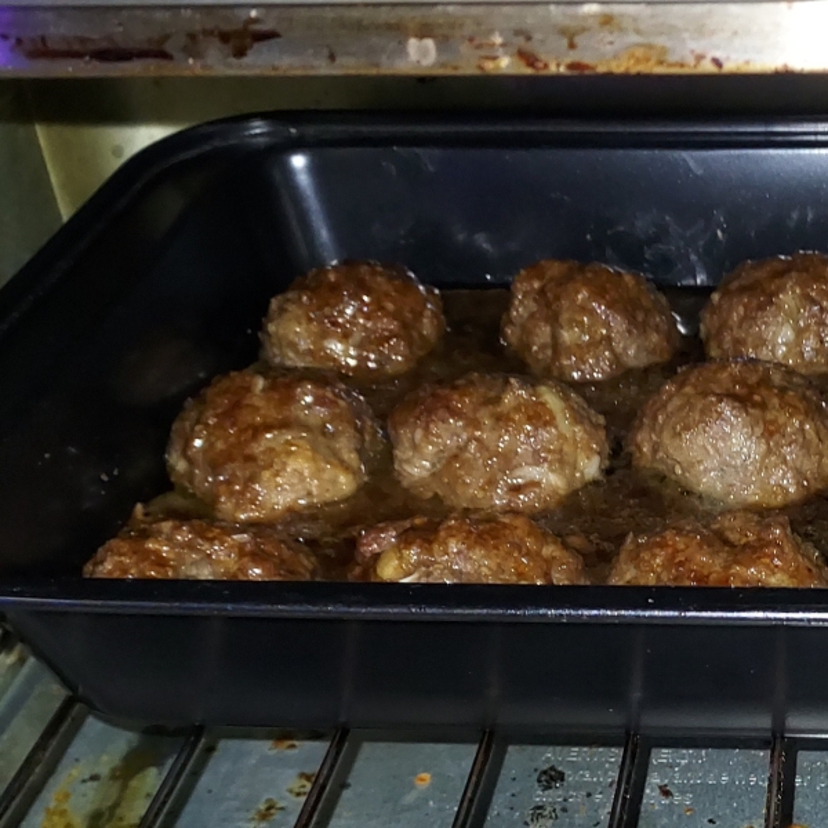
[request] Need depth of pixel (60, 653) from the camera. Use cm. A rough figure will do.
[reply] ~35 cm
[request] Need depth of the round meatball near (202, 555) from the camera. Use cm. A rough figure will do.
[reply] ~39 cm
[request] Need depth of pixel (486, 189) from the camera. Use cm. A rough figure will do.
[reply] ~47 cm
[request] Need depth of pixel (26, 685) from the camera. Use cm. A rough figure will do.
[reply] ~42 cm
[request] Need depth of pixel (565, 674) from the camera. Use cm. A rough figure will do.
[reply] ~34 cm
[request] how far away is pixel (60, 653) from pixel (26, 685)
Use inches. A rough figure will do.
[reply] ~3 in
